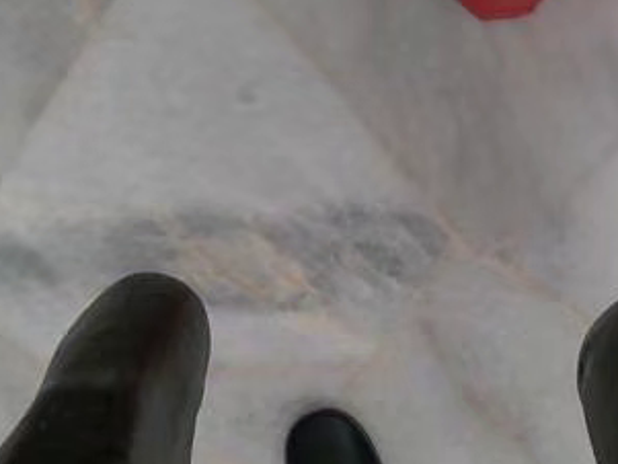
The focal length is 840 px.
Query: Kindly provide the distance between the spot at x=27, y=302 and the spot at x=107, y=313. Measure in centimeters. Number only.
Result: 59.7
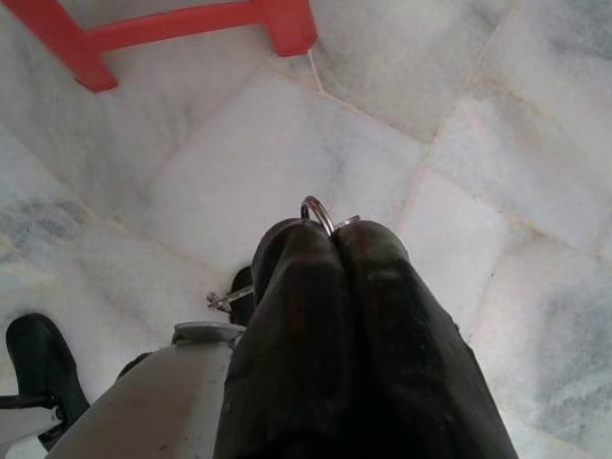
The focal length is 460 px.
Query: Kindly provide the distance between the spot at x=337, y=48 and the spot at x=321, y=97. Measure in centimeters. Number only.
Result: 7.4
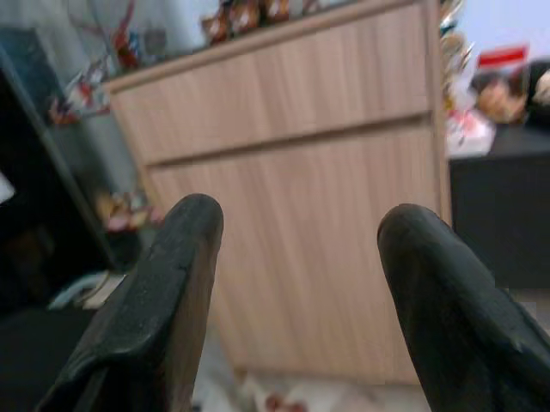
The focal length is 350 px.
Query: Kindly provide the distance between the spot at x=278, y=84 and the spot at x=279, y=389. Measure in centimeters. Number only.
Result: 81.5
